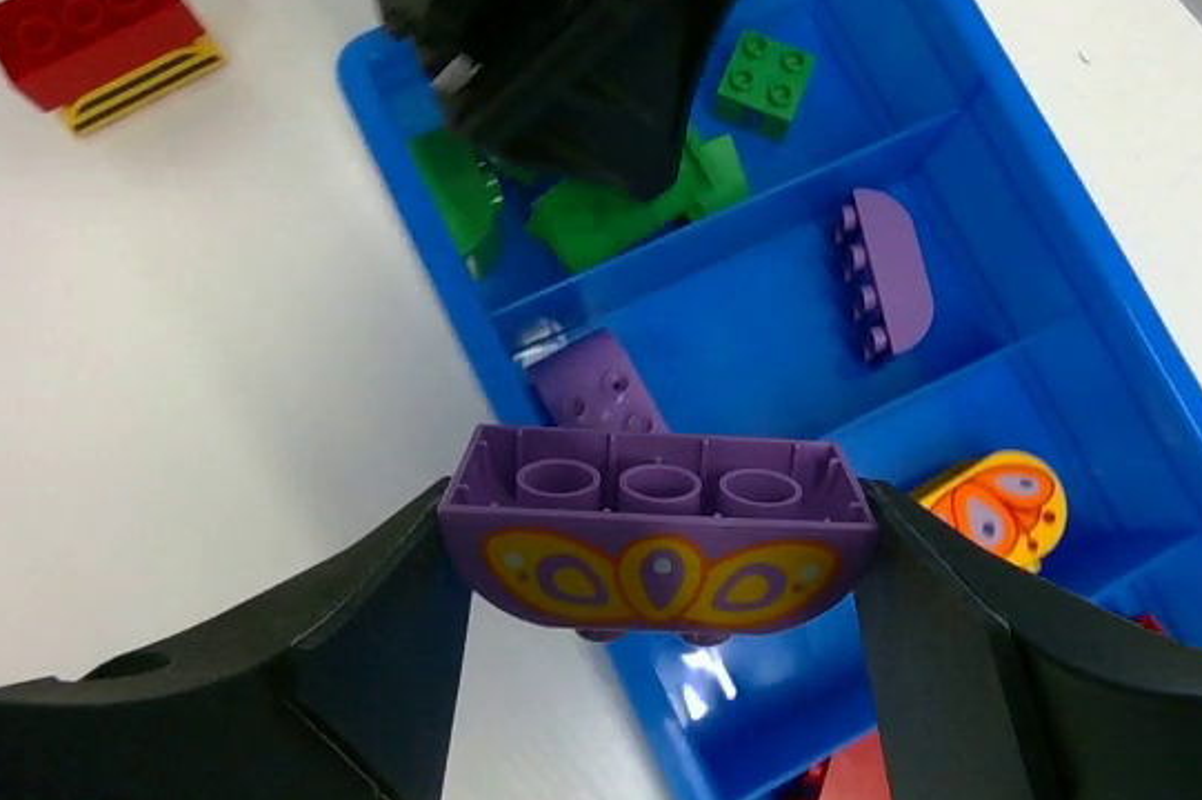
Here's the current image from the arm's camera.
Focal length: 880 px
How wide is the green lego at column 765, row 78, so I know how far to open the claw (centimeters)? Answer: Probably around 3.2 cm.
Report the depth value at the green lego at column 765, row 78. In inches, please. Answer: 13.4 in or so.
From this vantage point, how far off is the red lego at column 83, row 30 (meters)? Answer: The depth is 0.302 m.
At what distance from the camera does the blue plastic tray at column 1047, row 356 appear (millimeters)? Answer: Maybe 318 mm.
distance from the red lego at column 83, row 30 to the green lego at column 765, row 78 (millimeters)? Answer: I'd say 245 mm.
